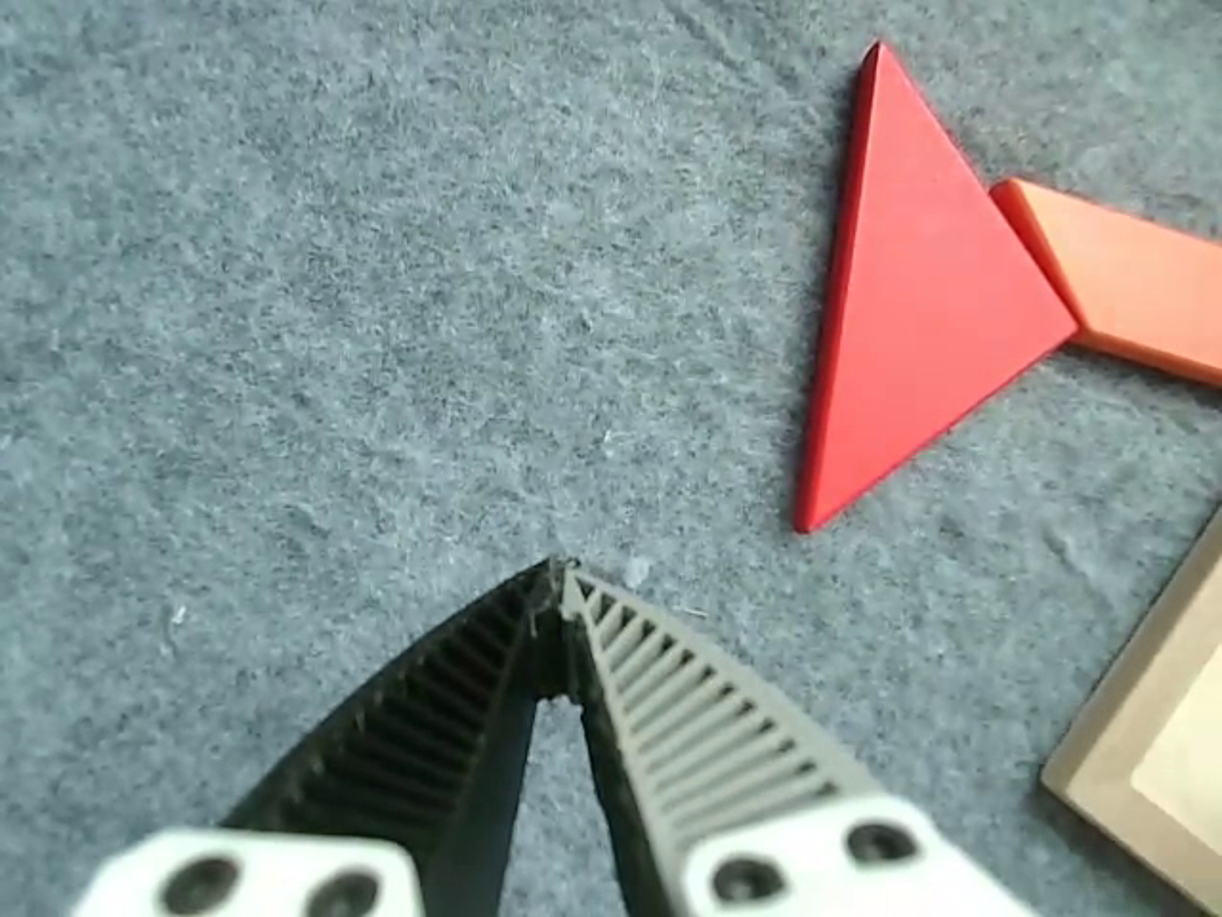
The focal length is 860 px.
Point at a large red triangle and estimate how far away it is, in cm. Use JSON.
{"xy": [917, 304], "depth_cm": 16.3}
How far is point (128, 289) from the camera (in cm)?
15.9
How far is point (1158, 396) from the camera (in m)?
0.176
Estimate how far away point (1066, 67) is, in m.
0.177
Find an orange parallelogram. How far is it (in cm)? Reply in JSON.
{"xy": [1135, 277], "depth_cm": 16.8}
